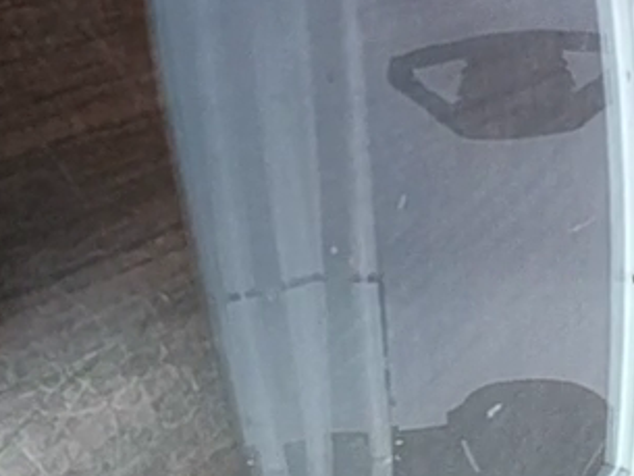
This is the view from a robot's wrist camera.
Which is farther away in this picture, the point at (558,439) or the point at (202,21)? The point at (558,439)
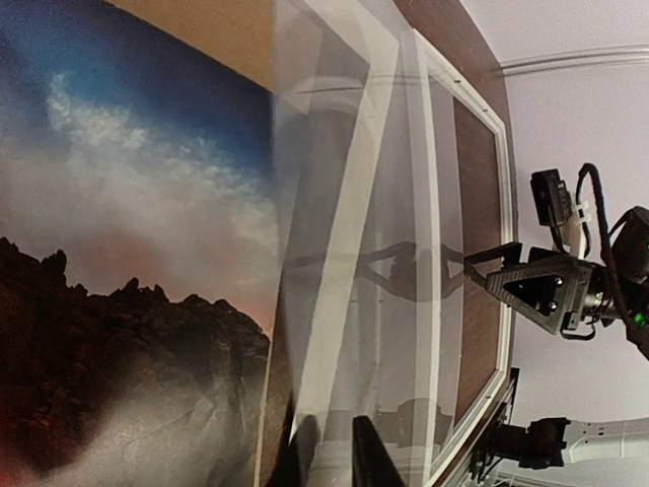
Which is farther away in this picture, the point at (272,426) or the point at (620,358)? The point at (620,358)
